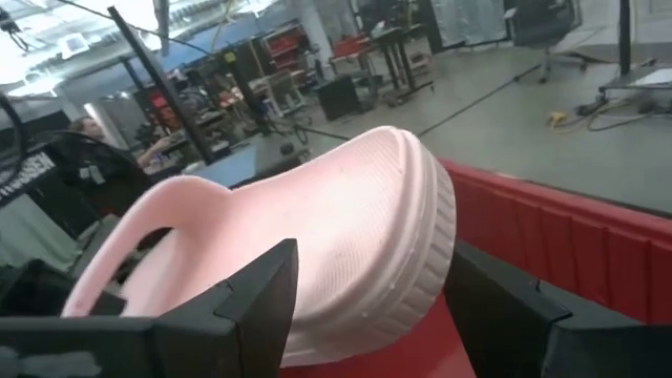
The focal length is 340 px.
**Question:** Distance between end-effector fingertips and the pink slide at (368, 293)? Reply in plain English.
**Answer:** The Euclidean distance from the gripper fingertips to the pink slide at (368, 293) is 1.9 centimeters.

